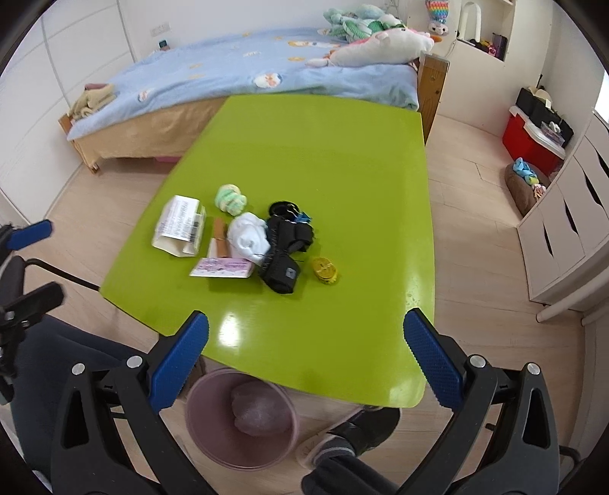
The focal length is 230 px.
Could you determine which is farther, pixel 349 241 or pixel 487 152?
pixel 487 152

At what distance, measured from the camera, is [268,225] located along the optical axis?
25.0cm

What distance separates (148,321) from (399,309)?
0.299 metres

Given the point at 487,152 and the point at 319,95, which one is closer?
the point at 319,95

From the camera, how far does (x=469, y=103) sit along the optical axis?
104.0cm

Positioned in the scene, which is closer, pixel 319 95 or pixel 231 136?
pixel 231 136

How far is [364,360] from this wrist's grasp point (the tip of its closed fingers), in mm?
125

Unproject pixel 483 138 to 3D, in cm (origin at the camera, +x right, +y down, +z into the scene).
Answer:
(119.6, -72.3, 108.7)

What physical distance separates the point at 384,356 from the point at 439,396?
15.7 cm

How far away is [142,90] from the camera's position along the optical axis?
0.609 m

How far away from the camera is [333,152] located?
37.0 centimetres

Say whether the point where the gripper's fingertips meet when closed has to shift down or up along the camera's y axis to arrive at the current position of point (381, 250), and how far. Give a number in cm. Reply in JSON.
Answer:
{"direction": "up", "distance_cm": 3.2}

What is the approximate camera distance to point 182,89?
0.570 m

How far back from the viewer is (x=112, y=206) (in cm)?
91.1

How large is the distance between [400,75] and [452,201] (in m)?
0.568

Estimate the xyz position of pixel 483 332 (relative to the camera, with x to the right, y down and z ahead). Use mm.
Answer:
(565, 269, 540)

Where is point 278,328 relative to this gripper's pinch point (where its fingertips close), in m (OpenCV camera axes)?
(-0.028, 0.047, 0.101)

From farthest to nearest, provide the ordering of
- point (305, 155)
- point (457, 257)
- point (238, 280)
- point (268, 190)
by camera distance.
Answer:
point (457, 257)
point (305, 155)
point (268, 190)
point (238, 280)

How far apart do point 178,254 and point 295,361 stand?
0.197 m

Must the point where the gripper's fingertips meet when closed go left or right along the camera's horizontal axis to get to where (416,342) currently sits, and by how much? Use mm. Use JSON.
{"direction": "right", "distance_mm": 50}

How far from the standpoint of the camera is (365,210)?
0.999 feet

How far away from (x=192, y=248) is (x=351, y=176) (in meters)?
0.247

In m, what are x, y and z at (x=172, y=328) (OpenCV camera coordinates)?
(-0.152, 0.095, 0.230)

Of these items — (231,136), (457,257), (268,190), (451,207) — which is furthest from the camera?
(451,207)

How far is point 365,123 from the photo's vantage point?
42.0 cm

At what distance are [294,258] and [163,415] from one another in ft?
2.127

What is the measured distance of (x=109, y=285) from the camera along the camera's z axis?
260 millimetres
